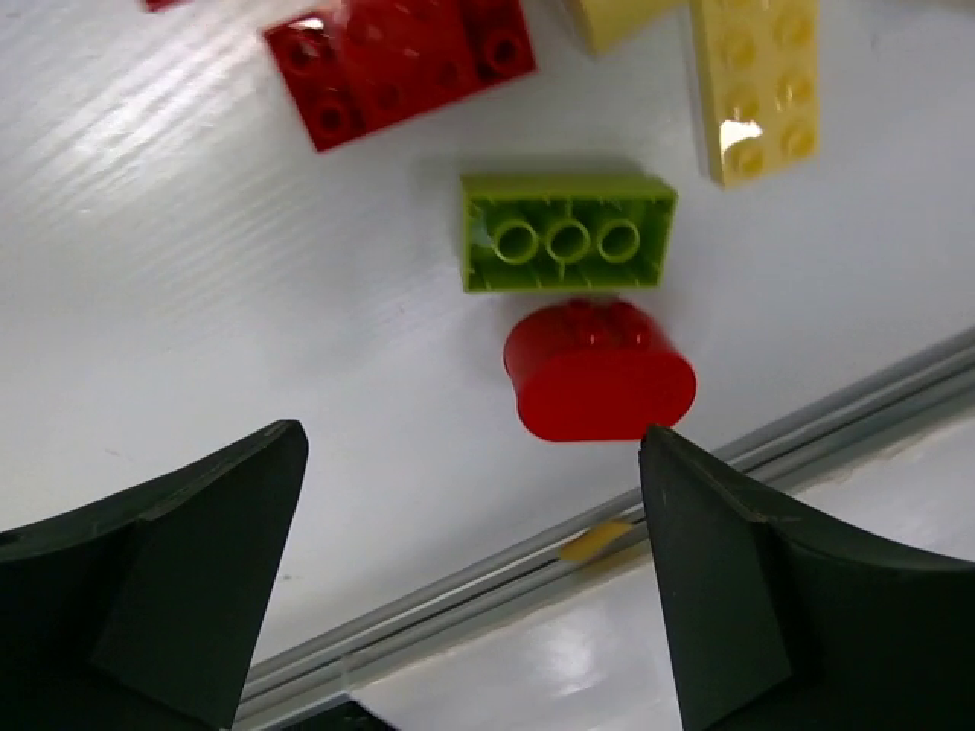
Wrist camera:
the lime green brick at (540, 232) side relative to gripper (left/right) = Right
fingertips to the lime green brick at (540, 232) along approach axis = 65 millimeters
